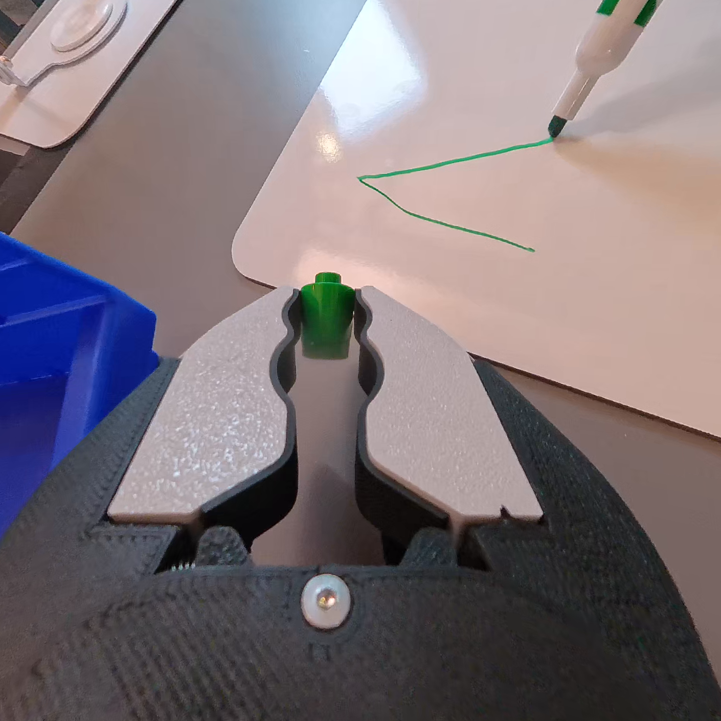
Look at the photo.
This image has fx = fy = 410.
Prompt: Quick one: depth of pixel <312, 111>?
Response: 21.1 cm

Prompt: From the camera's point of view, how much farther is the white whiteboard seen at <581, 334> than the green marker cap seen at <325, 320>?
Response: 2.0 cm

Prompt: What's the camera's distance to pixel <263, 31>?
Response: 24.4 cm

Prompt: Pixel <208, 341> vs pixel <164, 51>, which is nearer the lens?
Response: Pixel <208, 341>

Prompt: Report the depth value at pixel <159, 170>.
Response: 23.3 cm

Prompt: In this picture, how far from the camera is pixel <304, 324>?
Response: 13.1 cm

